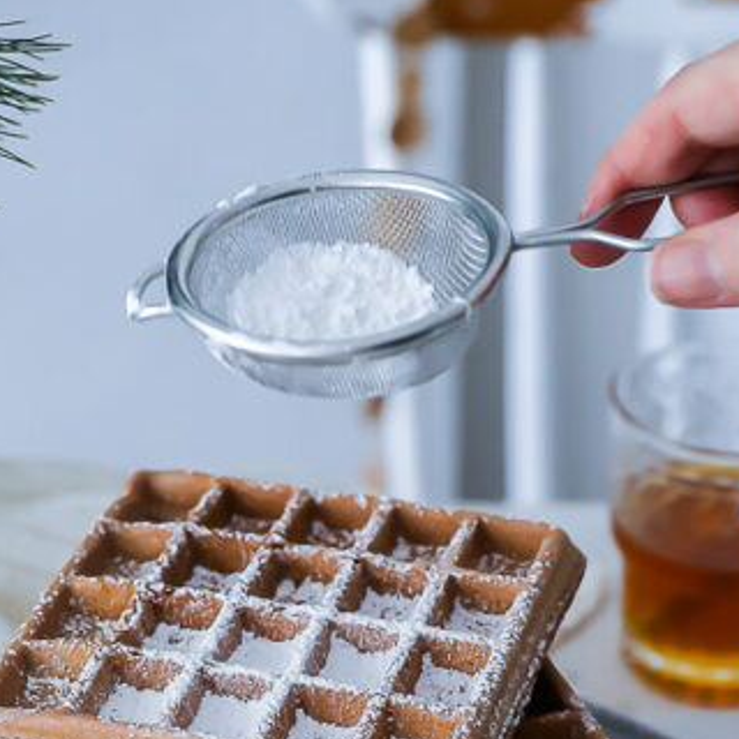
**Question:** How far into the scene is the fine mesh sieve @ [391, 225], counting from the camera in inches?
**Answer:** 30.1 inches

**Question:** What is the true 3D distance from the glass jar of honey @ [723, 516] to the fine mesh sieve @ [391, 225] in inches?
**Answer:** 5.4 inches

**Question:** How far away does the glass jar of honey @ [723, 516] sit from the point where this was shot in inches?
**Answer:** 32.4 inches

